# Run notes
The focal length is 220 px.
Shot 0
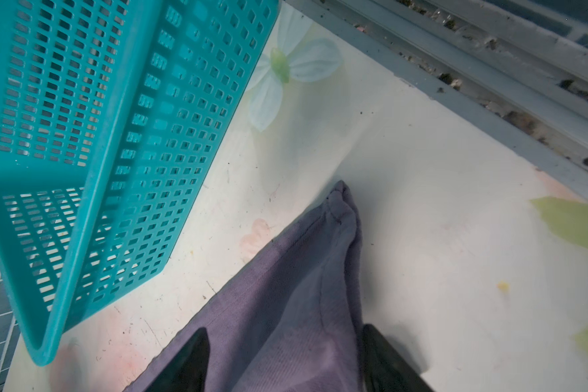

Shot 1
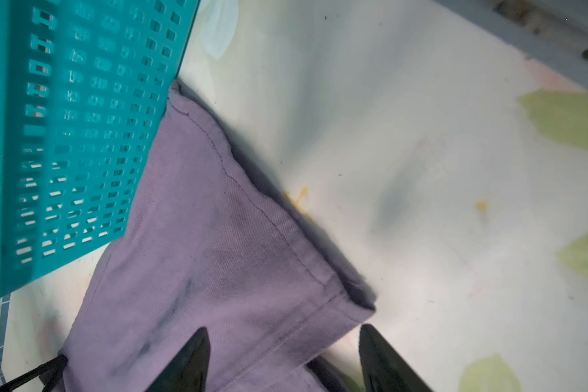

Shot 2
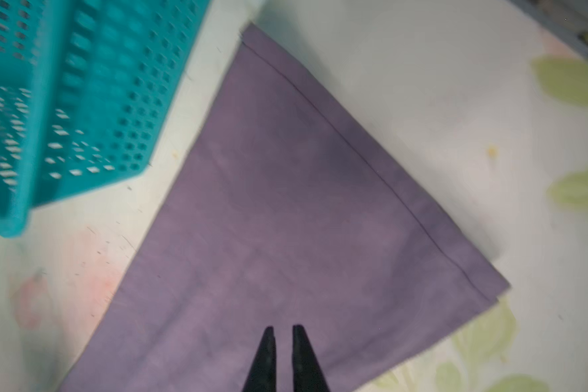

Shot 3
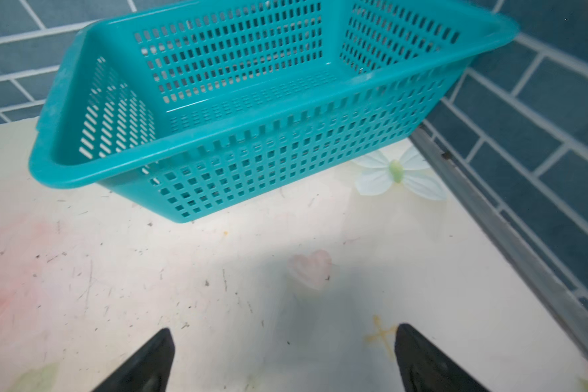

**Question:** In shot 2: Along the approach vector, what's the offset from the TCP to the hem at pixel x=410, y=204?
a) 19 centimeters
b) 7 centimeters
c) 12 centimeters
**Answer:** b

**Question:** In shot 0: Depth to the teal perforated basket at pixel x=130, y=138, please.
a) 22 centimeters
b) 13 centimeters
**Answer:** b

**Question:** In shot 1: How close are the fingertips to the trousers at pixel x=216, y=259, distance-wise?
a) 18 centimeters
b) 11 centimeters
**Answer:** b

